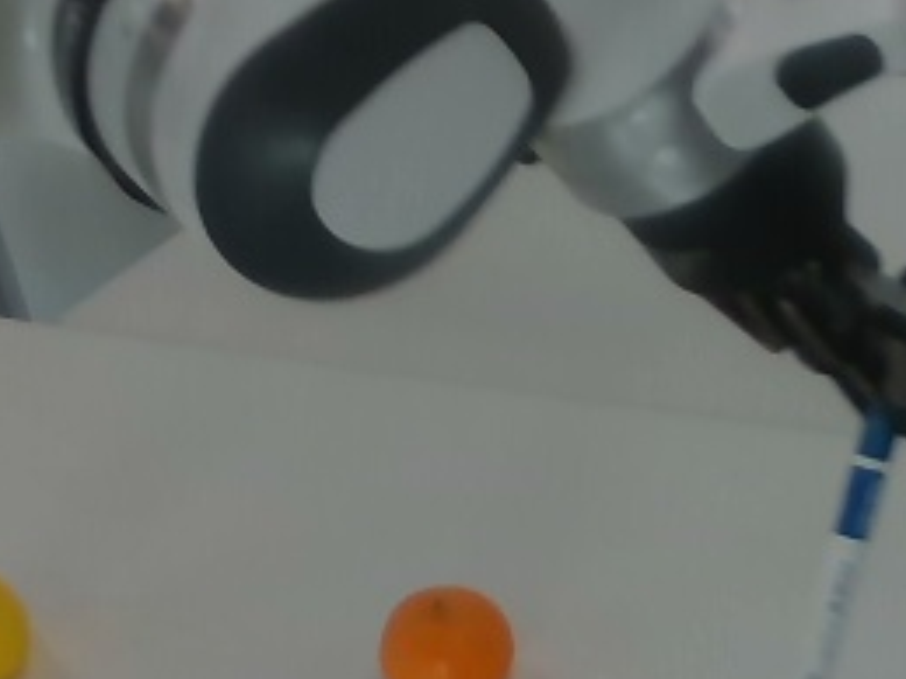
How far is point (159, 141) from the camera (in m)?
0.58
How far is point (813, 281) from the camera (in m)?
0.72
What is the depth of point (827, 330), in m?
0.75
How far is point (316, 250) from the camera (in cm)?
58.1
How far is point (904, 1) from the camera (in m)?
0.64
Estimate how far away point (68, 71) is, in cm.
62.4
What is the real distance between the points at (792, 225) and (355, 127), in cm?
18.0
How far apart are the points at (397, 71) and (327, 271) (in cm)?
6.2
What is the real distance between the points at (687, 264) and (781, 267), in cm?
3.1
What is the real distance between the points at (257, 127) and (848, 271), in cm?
23.3
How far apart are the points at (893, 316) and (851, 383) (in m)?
0.09
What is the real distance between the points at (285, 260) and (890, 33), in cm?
19.3
